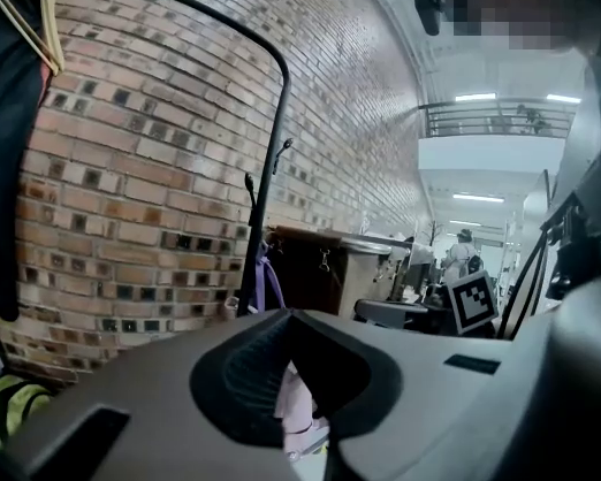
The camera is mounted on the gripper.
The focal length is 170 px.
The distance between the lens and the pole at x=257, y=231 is 0.39 m.
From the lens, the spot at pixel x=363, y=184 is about 1.23 m away.
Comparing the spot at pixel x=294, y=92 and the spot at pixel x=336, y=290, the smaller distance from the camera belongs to the spot at pixel x=336, y=290.
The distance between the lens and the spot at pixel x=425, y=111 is 2.77 m.
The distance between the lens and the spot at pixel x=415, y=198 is 2.77 m.
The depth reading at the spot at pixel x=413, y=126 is 2.42 m.
